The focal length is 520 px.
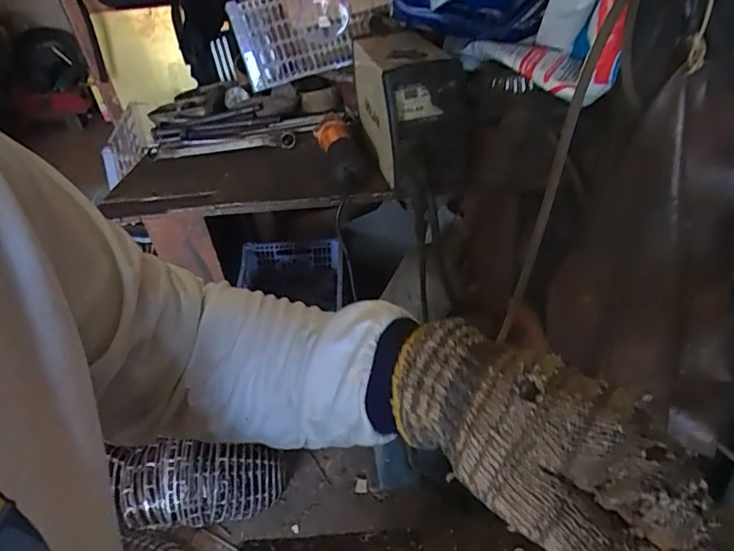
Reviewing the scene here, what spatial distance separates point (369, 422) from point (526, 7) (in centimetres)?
111.5

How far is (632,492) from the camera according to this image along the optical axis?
0.725ft

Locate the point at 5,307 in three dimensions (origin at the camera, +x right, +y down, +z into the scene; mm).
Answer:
(-134, 12, 192)

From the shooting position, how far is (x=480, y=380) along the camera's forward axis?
269 mm

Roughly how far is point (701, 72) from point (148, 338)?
747mm

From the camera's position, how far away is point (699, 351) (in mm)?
900

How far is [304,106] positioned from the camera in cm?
139.3

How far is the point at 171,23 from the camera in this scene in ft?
5.84

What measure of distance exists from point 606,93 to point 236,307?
872 mm

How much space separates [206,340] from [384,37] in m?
0.93

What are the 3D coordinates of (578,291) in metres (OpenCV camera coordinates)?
(0.365, 0.028, 0.896)

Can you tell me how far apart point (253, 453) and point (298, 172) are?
703 mm

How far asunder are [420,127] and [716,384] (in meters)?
0.67

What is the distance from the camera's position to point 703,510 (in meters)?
0.22

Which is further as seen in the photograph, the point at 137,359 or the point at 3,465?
the point at 137,359

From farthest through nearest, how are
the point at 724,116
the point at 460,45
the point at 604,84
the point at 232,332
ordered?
the point at 460,45, the point at 604,84, the point at 724,116, the point at 232,332

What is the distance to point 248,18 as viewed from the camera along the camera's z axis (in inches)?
46.58

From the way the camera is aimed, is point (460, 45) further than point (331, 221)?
No

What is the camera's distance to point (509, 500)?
24.5 centimetres

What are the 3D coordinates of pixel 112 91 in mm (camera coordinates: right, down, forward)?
(-945, -682, 1925)

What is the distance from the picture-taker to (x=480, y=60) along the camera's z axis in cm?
114.4

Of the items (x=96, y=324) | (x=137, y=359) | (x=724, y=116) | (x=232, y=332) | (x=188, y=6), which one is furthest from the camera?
(x=188, y=6)

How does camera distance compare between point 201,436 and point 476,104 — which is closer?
point 201,436
